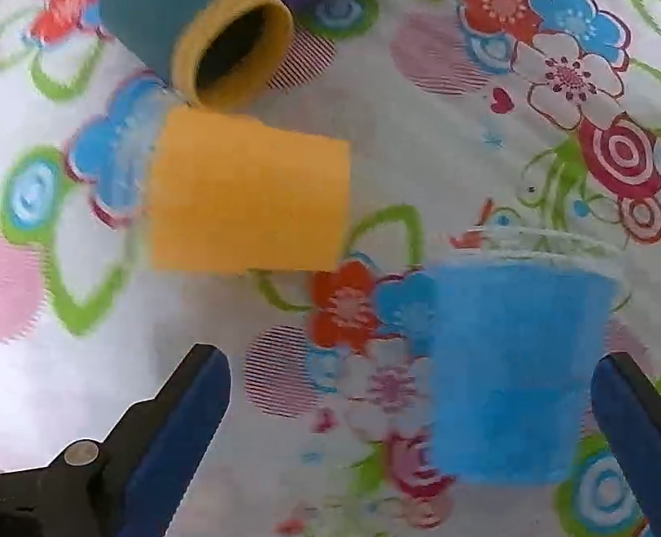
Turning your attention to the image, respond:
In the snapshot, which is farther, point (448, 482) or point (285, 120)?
point (285, 120)

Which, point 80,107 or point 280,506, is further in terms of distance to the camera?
point 80,107

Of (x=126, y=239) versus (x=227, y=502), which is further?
(x=126, y=239)

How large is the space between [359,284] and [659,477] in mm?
156

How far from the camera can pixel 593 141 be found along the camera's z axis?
0.767 ft

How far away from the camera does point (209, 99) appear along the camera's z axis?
0.246m

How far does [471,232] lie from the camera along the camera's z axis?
0.726 feet

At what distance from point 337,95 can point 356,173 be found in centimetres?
4.8

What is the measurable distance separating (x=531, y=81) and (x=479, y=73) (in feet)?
0.098

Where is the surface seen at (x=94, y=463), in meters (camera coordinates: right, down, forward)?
(-0.043, 0.036, 0.079)

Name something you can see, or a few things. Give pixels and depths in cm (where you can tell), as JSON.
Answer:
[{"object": "blue cup", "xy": [512, 365]}, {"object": "teal cup", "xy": [194, 23], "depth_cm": 20.0}, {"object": "orange cup", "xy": [247, 200], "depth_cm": 16.9}]

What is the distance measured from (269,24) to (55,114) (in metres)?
0.140

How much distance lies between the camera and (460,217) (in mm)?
224

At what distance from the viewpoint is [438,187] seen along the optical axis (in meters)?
0.229

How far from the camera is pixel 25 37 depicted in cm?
28.4

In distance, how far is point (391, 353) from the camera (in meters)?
0.207

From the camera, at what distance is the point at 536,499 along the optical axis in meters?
0.182

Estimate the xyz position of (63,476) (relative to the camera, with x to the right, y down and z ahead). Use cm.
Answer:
(-4.8, 3.7, 7.4)
